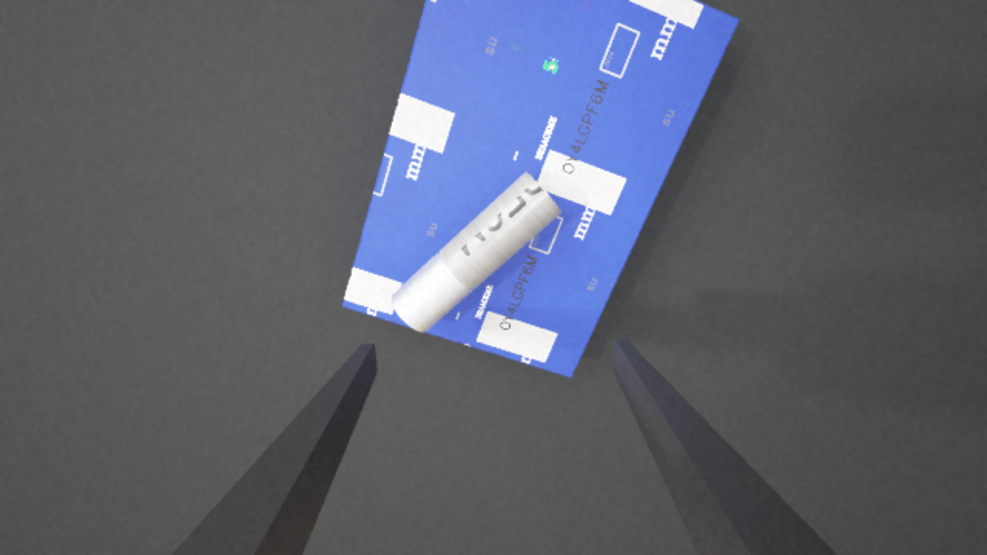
What's the hand-relative offset to the battery at pixel <475, 253>?

Left by 0.2 inches, up by 1.0 inches, forward by 0.8 inches.

Would a move to the left bring the gripper in line with the box at pixel <549, 119>?

No.

Point <617, 162> closer than 2 inches to the fingertips?

No.

In the picture from the camera on the wrist, what's the up/down difference between the box at pixel <549, 119> and the gripper's direction line?

Up by 2.7 inches.

Sideways distance, fingertips to point <252, 219>?

Left by 3.8 inches.

how far is the hand from point <594, 218> at the finger tips

Around 2.5 inches.

The box at pixel <549, 119> is how far from the camera?

Around 5.9 inches.

